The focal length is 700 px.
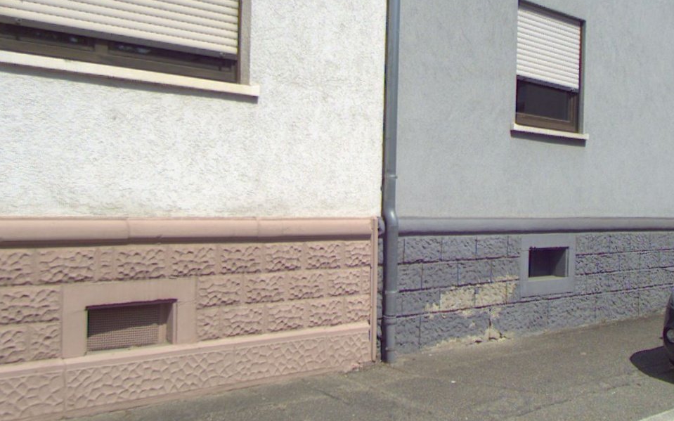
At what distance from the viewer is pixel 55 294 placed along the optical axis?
4512 millimetres

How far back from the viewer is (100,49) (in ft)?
15.7

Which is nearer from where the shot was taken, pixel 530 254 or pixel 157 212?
pixel 157 212

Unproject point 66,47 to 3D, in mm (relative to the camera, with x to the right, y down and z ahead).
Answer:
(-1794, -1042, 4692)

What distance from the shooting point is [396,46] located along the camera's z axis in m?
6.06

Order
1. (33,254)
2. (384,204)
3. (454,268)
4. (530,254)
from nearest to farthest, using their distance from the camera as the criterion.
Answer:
(33,254)
(384,204)
(454,268)
(530,254)

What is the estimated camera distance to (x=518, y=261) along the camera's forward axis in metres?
7.32

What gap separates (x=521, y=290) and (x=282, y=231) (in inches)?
122

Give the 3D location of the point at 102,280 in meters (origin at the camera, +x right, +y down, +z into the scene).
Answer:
(-1.54, 0.44, 4.67)

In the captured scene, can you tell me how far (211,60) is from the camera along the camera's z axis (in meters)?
5.67

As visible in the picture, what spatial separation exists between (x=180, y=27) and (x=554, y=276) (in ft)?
15.9

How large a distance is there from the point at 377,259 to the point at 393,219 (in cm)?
37

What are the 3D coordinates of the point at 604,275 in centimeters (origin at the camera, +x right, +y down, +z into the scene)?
(324, 76, 836)

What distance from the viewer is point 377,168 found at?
20.2ft

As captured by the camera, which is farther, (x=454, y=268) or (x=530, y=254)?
(x=530, y=254)

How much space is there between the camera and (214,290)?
203 inches

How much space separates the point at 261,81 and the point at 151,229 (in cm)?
140

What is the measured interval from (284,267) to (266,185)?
0.64 metres

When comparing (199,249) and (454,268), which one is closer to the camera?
(199,249)

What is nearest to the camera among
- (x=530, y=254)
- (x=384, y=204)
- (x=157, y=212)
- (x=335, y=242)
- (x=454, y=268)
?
(x=157, y=212)

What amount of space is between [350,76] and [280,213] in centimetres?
131

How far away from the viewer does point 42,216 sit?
14.6 feet

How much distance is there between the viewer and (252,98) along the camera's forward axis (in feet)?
17.7
